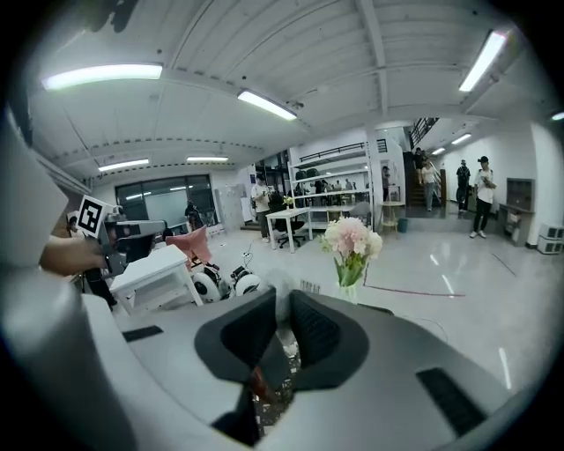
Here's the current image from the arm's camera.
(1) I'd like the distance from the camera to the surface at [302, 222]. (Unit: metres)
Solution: 2.87m
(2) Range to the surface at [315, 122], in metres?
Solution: 2.81m
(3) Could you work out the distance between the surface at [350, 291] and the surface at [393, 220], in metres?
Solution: 2.89m
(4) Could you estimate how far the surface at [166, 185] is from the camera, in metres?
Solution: 3.79m
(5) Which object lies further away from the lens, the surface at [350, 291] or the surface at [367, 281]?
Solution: the surface at [367, 281]
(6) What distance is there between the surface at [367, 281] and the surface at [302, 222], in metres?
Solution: 1.78m
